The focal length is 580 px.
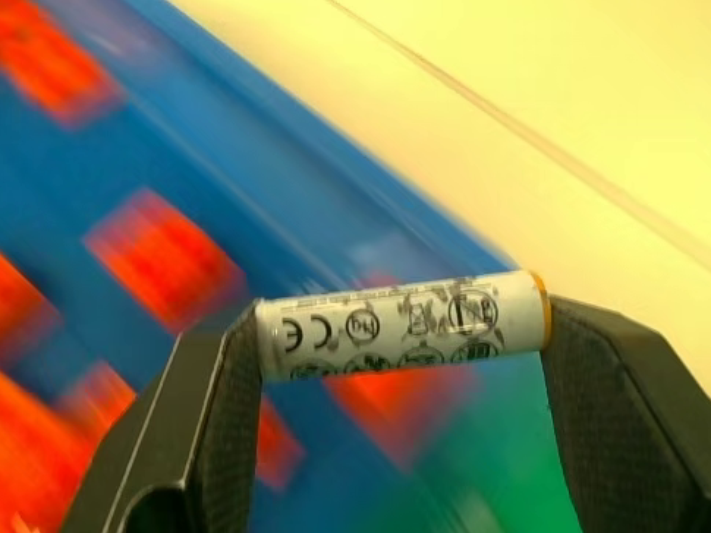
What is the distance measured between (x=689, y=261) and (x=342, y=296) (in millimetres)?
176

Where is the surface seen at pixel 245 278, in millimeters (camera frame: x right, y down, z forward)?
(-36, 4, 188)

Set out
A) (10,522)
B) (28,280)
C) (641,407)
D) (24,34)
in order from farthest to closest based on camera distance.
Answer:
(24,34) → (28,280) → (10,522) → (641,407)

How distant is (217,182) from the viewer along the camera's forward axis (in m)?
0.21

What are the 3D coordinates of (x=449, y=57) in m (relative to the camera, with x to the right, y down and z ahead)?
(0.043, -0.096, 0.271)

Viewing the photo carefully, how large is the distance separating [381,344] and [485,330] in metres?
0.02

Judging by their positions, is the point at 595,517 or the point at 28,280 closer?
the point at 595,517

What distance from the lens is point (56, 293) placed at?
185 mm

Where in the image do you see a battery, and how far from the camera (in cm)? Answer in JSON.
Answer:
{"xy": [400, 319], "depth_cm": 9.3}

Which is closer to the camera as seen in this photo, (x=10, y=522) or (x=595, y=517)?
(x=595, y=517)

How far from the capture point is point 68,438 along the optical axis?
6.29 inches

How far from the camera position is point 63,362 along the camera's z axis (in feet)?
0.57

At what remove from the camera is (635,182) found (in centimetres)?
23.9

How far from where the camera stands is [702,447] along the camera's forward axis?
63 mm

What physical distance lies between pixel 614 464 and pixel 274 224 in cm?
14.3

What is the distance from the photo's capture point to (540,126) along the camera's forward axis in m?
0.25

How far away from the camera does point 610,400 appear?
0.07 m

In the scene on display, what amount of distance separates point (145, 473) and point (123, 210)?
16.0 centimetres
